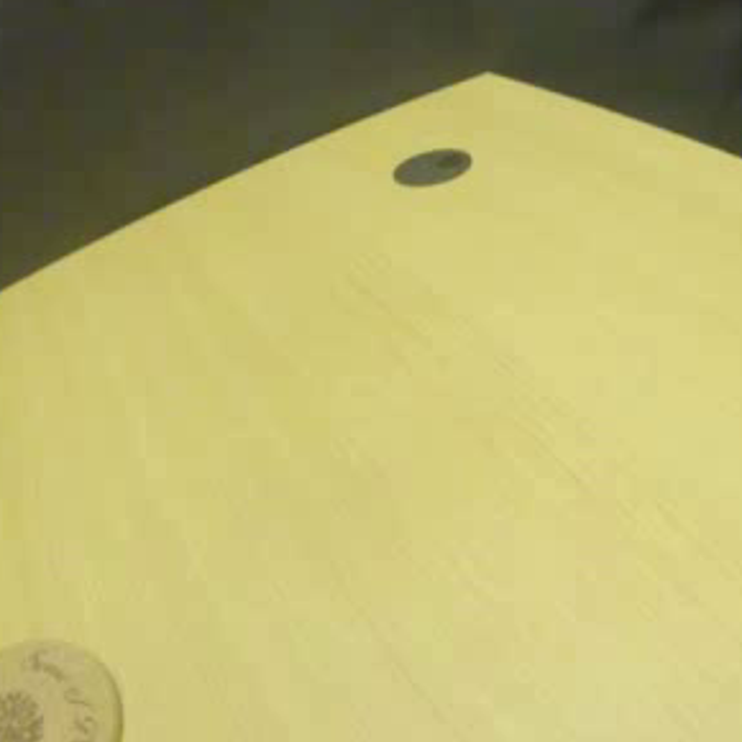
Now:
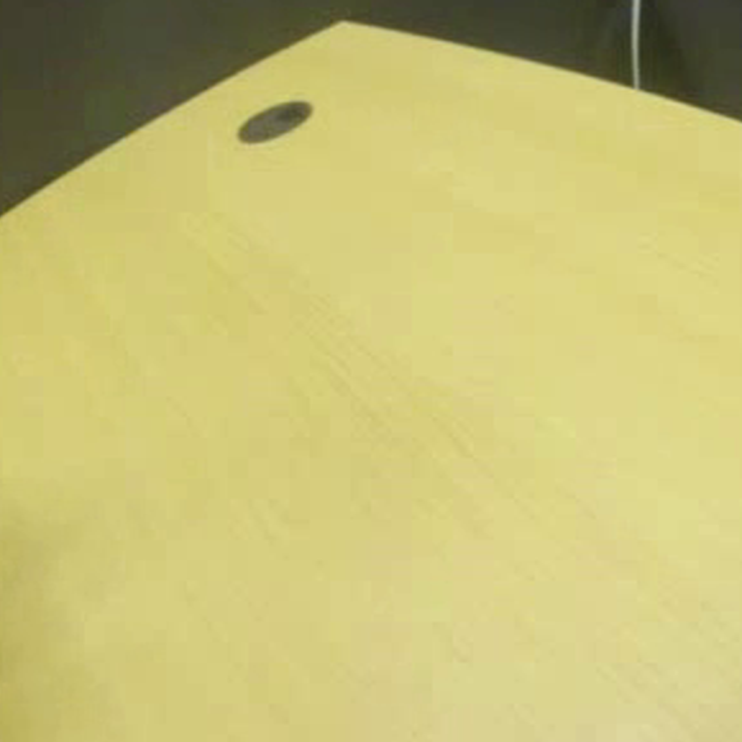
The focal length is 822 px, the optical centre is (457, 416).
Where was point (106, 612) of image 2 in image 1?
[247, 631]
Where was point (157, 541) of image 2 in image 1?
[308, 565]
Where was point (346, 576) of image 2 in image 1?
[512, 619]
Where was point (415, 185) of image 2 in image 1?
[578, 244]
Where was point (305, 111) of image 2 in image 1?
[463, 160]
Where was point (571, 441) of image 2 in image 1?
[739, 508]
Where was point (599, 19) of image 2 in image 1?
[731, 98]
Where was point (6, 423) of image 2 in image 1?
[137, 427]
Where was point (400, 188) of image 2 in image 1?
[563, 244]
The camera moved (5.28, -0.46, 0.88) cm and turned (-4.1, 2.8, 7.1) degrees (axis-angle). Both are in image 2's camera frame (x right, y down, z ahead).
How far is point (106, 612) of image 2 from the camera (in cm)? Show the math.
Match in image 1: (247, 631)
Lens distortion: too large to triangulate
Estimated depth ~ 29.1 cm
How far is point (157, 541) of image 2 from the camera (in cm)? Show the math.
Match in image 1: (308, 565)
Lens distortion: too large to triangulate
Estimated depth ~ 30.9 cm
